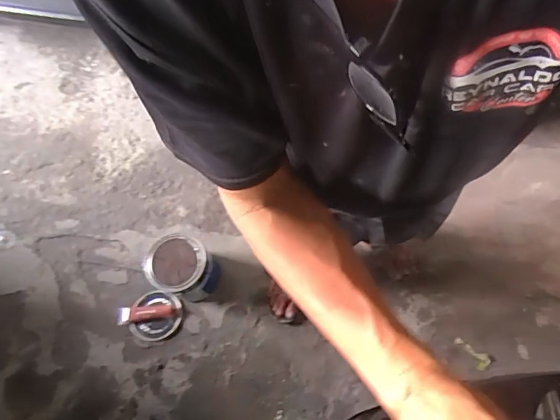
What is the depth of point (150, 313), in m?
1.251
